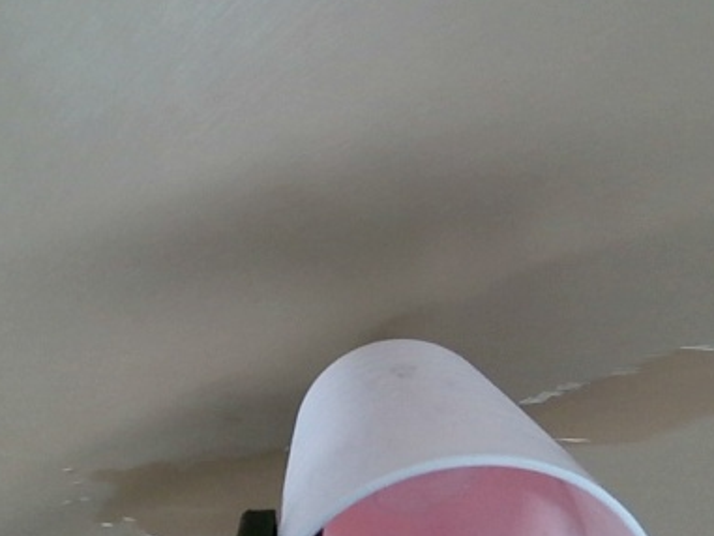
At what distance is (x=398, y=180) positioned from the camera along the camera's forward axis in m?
0.24

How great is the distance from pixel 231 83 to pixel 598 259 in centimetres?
13.6

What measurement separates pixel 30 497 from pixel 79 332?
0.07 m

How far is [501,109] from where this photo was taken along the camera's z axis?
237 mm

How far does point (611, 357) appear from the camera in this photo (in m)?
0.26

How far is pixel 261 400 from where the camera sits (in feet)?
0.83

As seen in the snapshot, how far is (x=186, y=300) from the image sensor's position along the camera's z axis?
24.1cm

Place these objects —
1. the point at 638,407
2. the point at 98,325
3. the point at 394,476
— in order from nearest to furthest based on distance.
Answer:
the point at 394,476 < the point at 98,325 < the point at 638,407

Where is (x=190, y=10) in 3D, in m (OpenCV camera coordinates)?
(-0.051, -0.078, 0.220)

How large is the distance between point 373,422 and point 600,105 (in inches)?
5.51

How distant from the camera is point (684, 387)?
0.879 ft

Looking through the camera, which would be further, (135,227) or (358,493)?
(135,227)

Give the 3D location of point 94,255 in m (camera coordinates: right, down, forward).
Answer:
(-0.086, -0.004, 0.234)

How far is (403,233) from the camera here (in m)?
0.24

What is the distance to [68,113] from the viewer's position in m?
0.22

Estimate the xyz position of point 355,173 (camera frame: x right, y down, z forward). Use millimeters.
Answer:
(-1, -31, 237)

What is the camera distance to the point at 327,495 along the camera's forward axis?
0.452ft

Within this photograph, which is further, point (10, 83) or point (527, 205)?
point (527, 205)

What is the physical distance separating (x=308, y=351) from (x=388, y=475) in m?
0.12

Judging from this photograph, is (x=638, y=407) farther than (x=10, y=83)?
Yes

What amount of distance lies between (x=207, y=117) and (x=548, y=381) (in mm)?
149

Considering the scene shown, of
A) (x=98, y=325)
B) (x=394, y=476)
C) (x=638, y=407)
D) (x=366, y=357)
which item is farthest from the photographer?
(x=638, y=407)

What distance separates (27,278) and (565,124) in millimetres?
183
